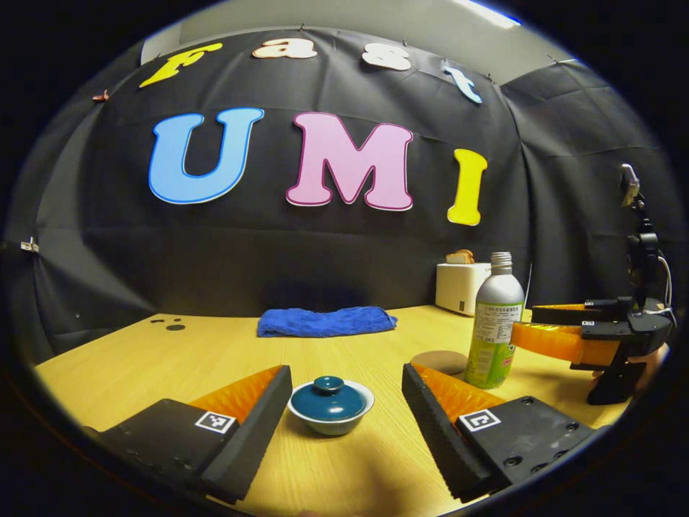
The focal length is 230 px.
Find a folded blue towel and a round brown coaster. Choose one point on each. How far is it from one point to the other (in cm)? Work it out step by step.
Folded blue towel: at (326, 322), depth ~ 54.4 cm
Round brown coaster: at (438, 361), depth ~ 31.0 cm
Difference in the image plane ~ 19.3 cm
Depth difference = 54.4 - 31.0 = 23.4 cm
Total distance = sqrt(difference in the image plane**2 + depth difference**2) = sqrt(19.3**2 + 23.4**2) = 30.3 cm
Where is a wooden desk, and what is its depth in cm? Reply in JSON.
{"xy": [346, 345], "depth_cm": 42.9}
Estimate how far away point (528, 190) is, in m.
0.596
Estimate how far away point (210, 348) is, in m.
0.372
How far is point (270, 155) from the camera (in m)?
0.524
